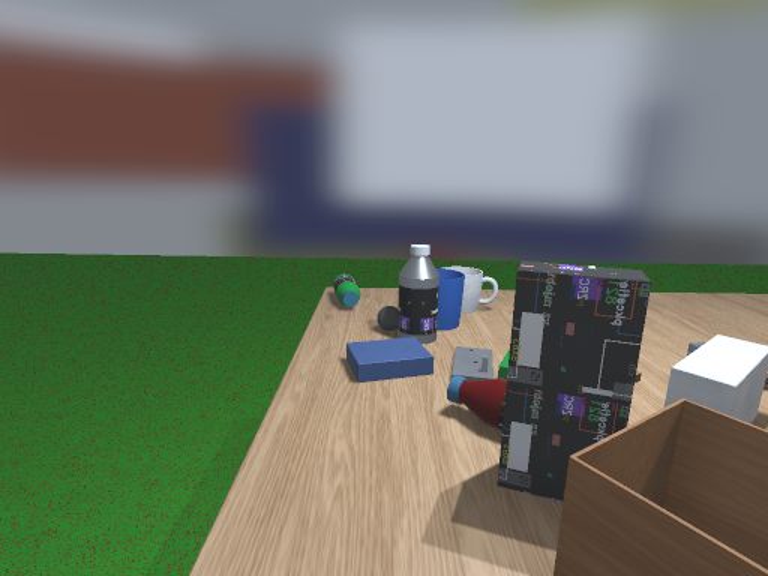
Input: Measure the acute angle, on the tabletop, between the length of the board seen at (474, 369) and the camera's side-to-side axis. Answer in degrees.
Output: 78°.
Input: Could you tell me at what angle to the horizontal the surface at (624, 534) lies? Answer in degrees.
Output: 90°.
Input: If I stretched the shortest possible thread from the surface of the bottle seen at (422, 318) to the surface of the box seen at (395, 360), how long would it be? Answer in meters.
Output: 0.036m.
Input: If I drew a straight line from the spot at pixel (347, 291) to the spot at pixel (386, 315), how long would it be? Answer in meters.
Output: 0.147m.
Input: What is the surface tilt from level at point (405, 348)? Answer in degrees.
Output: 0°.
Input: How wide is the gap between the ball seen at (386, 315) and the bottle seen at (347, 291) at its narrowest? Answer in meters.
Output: 0.099m.
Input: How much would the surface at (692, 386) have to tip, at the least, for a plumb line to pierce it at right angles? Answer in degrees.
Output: 90°.
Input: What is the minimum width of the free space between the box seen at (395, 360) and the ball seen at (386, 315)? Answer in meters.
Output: 0.083m.
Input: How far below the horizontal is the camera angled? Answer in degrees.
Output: 15°.
